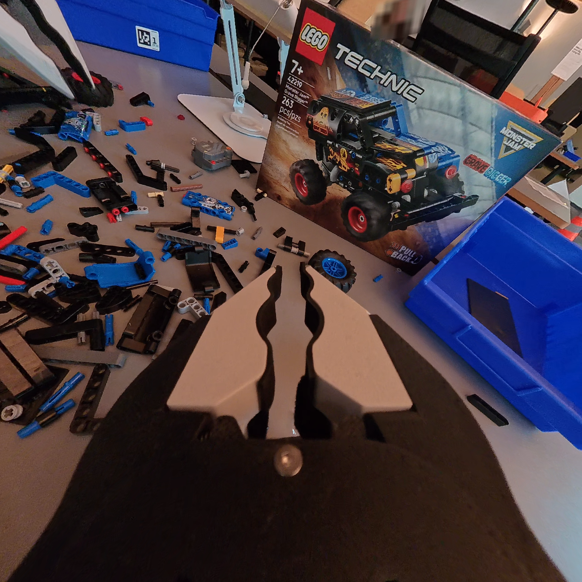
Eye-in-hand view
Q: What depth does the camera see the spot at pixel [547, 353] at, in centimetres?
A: 34.4 centimetres
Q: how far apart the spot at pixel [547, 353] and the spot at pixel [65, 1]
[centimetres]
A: 92.9 centimetres
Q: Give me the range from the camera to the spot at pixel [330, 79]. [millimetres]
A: 241 millimetres
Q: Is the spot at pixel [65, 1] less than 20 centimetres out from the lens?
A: No
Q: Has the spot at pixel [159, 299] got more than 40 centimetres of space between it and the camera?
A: No
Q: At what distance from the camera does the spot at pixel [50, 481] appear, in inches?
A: 5.0 inches
